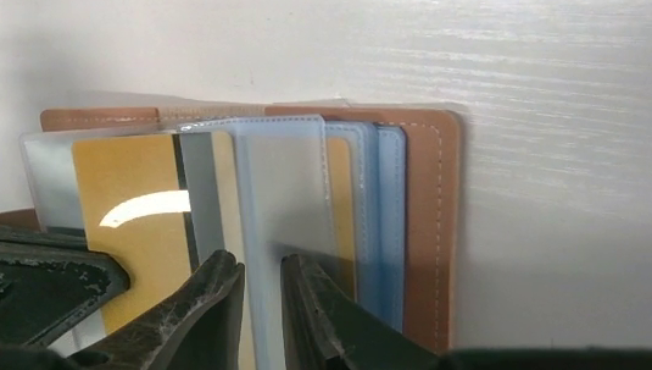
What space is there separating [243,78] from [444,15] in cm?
6.5

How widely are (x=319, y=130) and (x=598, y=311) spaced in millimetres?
79

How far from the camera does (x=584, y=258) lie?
12.2cm

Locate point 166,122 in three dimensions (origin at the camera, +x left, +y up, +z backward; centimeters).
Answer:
(5.8, 2.3, -18.7)

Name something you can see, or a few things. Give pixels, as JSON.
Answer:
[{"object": "clear sleeve", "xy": [283, 191]}]

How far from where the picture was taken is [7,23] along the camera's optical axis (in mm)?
231

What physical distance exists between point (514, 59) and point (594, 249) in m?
0.045

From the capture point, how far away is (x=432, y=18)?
12.8 centimetres

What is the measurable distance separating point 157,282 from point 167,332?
0.096 meters

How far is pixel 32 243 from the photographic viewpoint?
17.0 centimetres

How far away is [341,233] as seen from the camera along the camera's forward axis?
0.483 feet

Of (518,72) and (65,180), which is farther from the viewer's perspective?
(65,180)

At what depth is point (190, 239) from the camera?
165 mm

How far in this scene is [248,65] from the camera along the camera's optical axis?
161mm

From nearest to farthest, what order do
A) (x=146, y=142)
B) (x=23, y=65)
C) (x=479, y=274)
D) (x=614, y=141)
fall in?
(x=614, y=141) < (x=479, y=274) < (x=146, y=142) < (x=23, y=65)

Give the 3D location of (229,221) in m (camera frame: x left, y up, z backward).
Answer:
(0.030, -0.011, -0.159)

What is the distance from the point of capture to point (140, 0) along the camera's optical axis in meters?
0.179

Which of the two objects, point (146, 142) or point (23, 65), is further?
point (23, 65)
